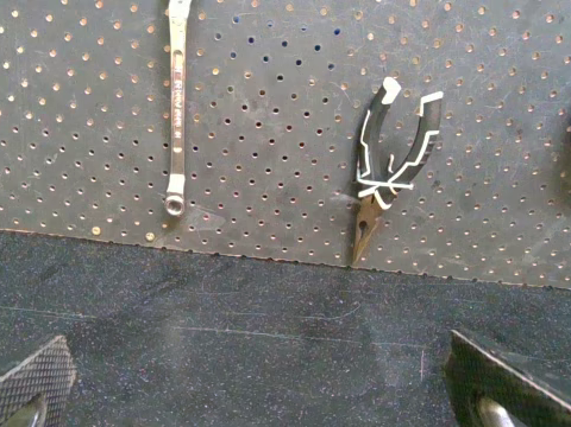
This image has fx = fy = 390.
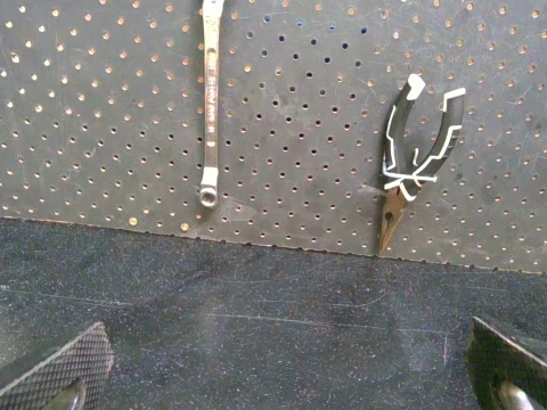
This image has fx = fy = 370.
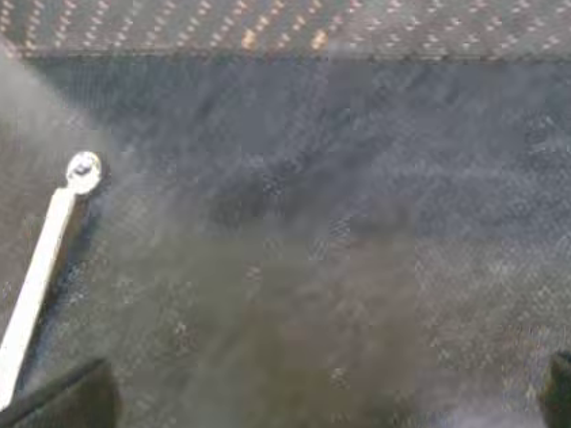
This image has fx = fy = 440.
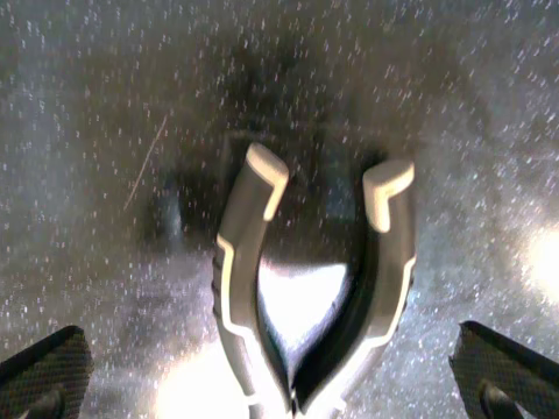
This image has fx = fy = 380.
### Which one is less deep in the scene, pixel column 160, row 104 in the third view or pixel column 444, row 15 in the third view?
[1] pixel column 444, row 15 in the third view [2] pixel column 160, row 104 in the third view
[1] pixel column 444, row 15 in the third view

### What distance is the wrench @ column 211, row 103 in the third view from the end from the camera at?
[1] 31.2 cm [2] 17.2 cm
[1] 31.2 cm

